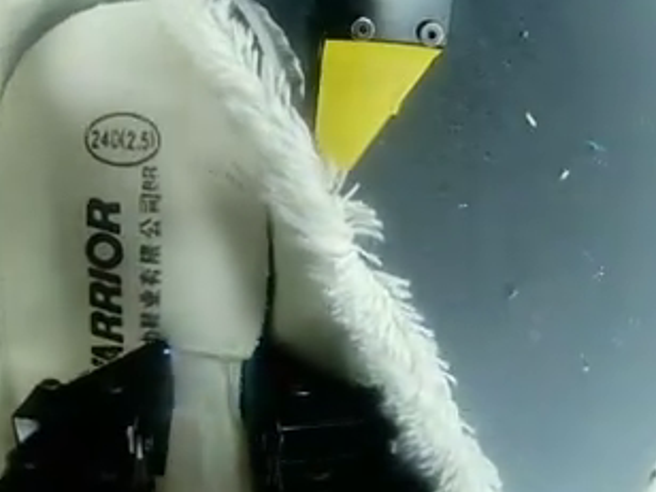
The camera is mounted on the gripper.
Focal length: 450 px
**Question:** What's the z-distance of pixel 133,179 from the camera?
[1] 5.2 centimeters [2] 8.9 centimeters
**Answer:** [2]

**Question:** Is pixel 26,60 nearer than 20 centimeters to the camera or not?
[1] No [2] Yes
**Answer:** [2]

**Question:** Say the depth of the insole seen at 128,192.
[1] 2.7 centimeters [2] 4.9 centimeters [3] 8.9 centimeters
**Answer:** [3]

